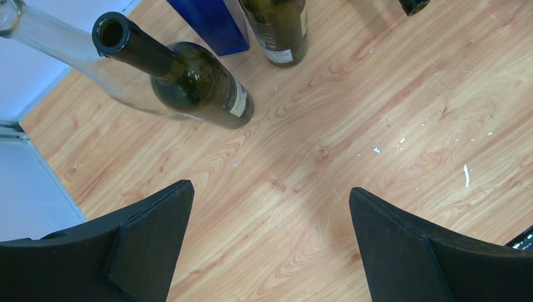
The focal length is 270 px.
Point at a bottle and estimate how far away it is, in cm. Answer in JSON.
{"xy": [197, 88], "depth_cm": 26.4}
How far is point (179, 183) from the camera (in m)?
0.136
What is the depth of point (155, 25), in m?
0.491
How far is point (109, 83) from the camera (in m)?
0.304
